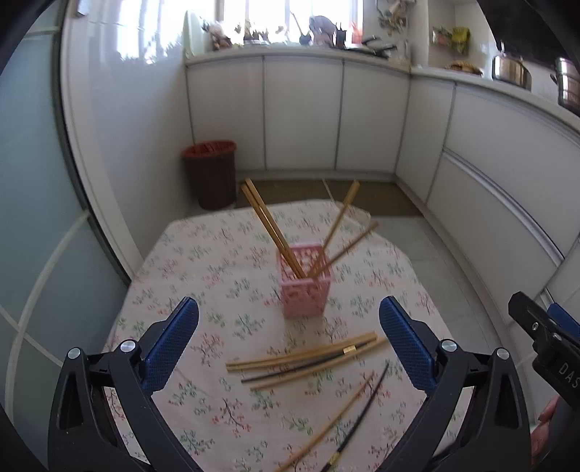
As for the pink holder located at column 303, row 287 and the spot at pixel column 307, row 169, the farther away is the spot at pixel column 307, row 169.
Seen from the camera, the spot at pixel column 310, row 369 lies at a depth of 28.7 centimeters.
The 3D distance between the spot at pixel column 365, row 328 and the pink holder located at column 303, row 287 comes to 14.1 centimeters.
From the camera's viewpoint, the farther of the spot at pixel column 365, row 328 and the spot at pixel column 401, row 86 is the spot at pixel column 401, row 86.
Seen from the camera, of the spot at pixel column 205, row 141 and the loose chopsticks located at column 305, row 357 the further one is the spot at pixel column 205, row 141.
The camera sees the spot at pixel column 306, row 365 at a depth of 29.2 centimeters.
